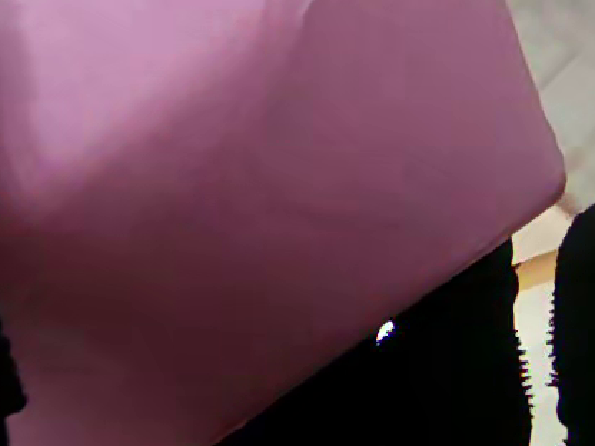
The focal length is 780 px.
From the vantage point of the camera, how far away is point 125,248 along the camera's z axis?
85mm

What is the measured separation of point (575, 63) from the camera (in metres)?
0.325

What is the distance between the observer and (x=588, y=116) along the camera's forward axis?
357 mm

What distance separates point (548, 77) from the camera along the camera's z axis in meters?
0.374

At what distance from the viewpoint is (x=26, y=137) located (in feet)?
0.274

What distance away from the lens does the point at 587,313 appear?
109 millimetres

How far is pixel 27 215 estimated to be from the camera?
81 millimetres

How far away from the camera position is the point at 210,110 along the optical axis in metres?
0.078

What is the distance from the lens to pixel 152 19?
0.272ft
